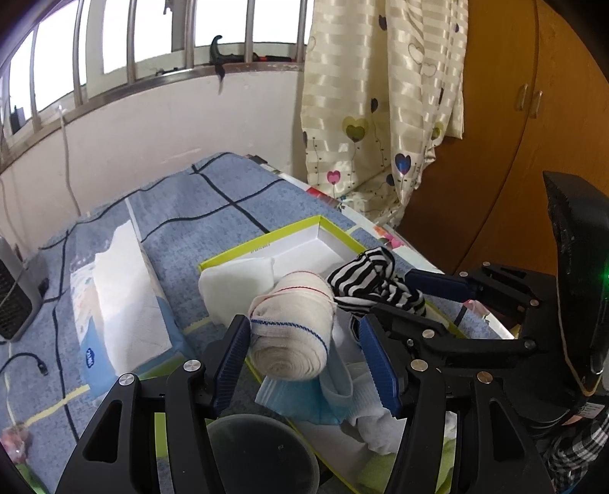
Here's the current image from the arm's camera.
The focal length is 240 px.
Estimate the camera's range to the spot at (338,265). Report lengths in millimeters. Roughly 259 mm.
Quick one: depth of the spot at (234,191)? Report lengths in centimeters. Depth: 37 cm.
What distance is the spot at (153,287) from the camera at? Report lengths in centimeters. About 14 cm from the camera.
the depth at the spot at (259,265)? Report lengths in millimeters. Roughly 171 mm.
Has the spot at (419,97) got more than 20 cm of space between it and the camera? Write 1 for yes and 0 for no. 1
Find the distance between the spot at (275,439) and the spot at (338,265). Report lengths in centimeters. Around 19 cm, point to point.
